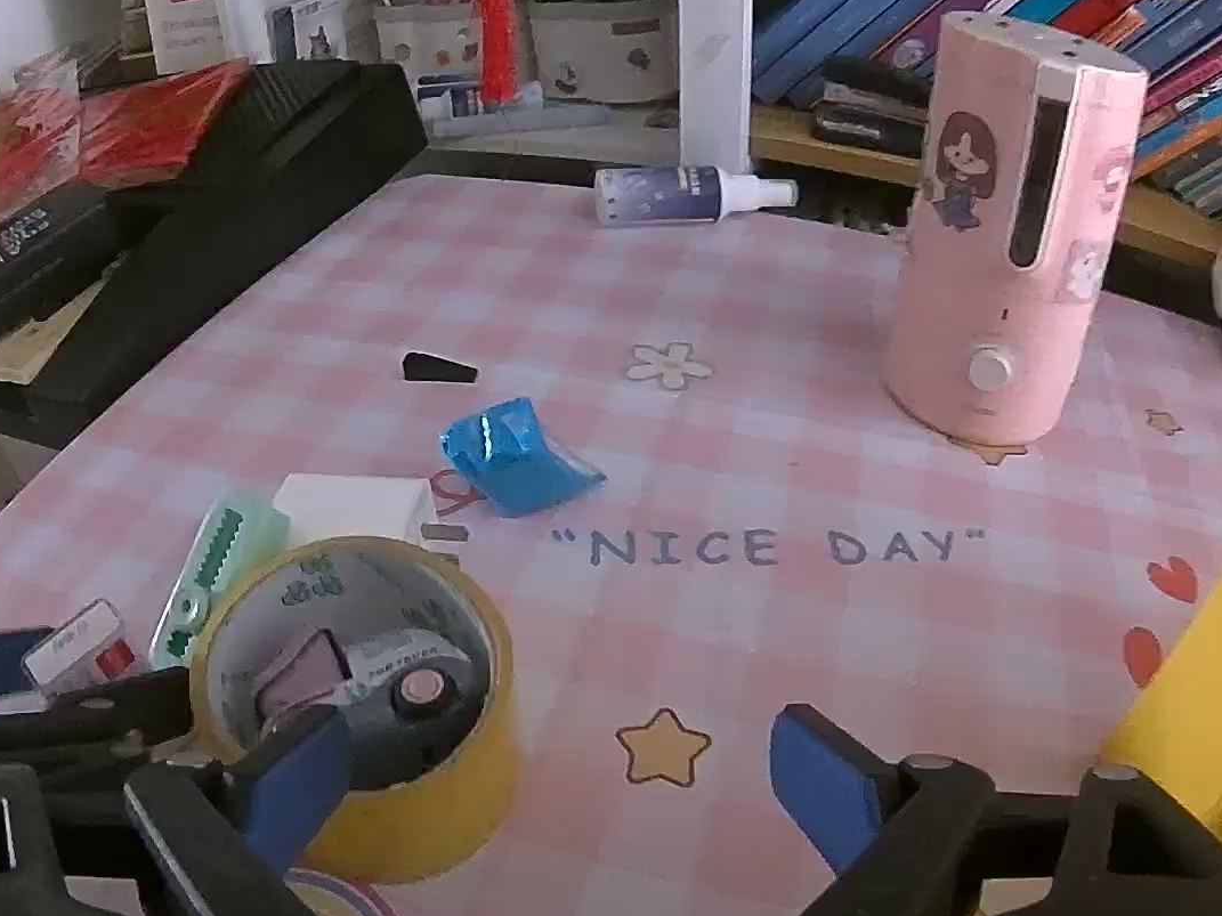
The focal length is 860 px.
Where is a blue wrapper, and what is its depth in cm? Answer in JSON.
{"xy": [501, 446], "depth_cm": 28.0}
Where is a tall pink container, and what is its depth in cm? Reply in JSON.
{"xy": [1033, 112], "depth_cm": 22.9}
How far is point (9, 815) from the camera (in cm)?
7.2
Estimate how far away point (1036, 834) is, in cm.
7.6
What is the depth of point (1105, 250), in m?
0.265
